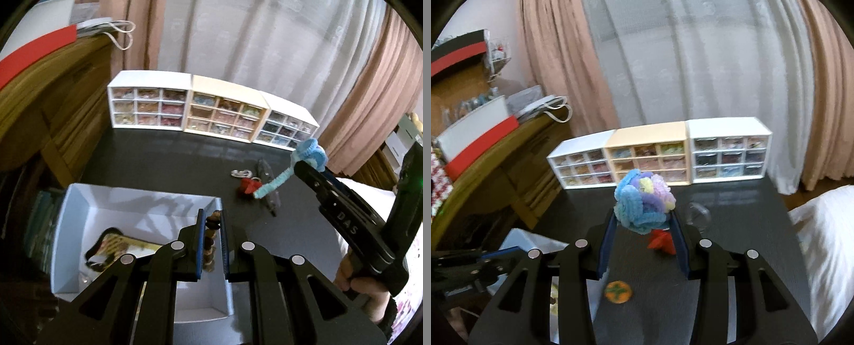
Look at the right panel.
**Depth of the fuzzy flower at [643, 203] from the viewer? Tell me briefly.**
That's 103 millimeters.

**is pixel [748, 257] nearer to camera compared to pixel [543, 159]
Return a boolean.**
True

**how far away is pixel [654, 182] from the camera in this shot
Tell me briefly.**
About 112 millimeters.

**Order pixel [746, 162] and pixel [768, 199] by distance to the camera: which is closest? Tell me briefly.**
Going with pixel [768, 199].

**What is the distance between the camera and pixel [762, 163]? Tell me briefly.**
Somewhere near 295 millimeters.

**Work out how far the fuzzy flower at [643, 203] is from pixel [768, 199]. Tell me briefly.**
approx 310 millimeters

